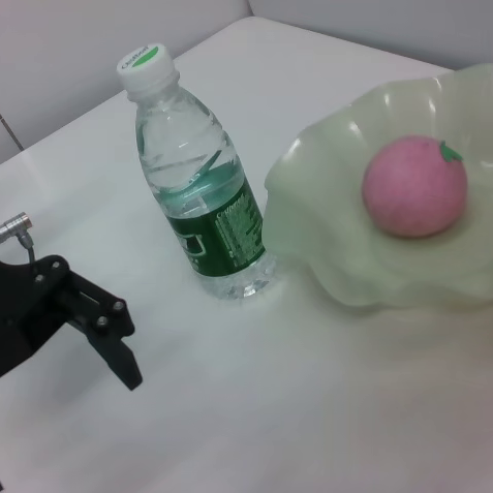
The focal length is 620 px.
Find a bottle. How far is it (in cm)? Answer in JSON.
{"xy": [203, 204], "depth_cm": 38.3}
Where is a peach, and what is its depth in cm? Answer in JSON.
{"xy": [416, 188], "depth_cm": 38.0}
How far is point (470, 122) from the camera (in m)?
0.439
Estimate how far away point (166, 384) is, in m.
0.407
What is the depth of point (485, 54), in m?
0.514
